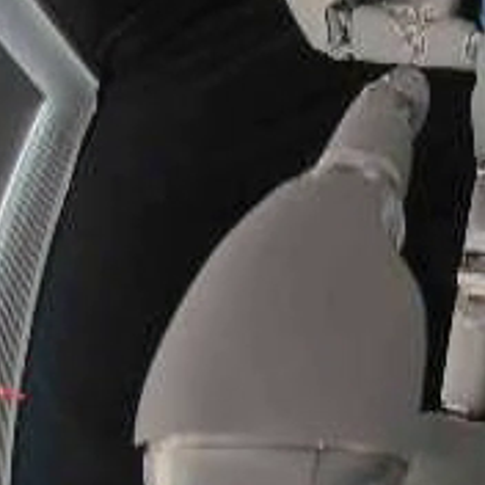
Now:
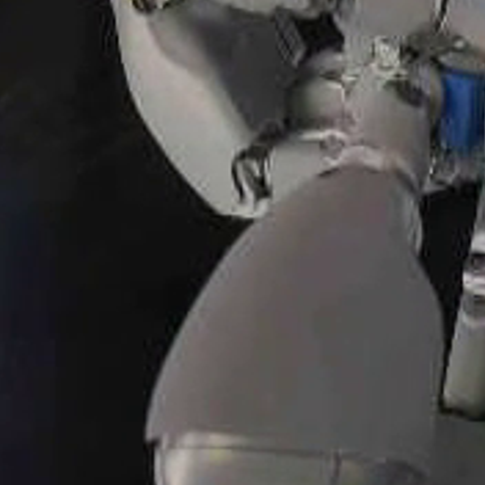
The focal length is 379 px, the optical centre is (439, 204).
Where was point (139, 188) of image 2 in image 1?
[253, 102]
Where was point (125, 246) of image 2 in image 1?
[238, 154]
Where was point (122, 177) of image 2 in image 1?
[237, 92]
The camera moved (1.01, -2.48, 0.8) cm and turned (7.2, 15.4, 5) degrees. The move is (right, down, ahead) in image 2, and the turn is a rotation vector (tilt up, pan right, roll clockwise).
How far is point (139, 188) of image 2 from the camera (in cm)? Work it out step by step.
Match in image 1: (253, 102)
Lens distortion: too large to triangulate
Depth: about 78.0 cm
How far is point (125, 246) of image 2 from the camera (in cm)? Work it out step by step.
Match in image 1: (238, 154)
Lens distortion: too large to triangulate
Depth: about 70.2 cm
